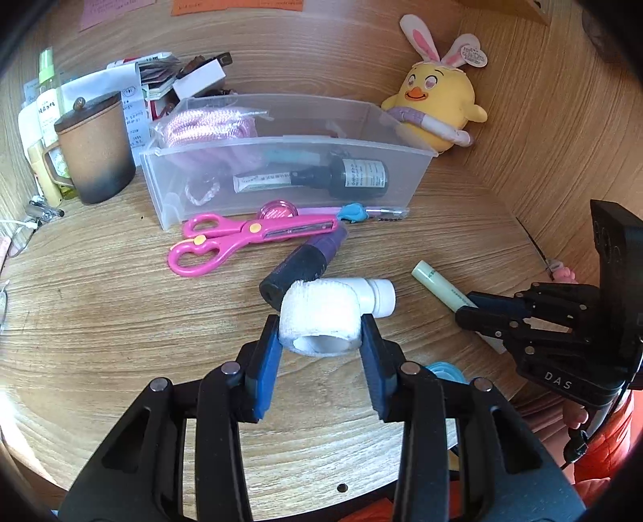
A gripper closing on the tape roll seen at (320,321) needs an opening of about 0.035 metres.
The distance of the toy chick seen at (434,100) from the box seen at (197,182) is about 0.358 metres.
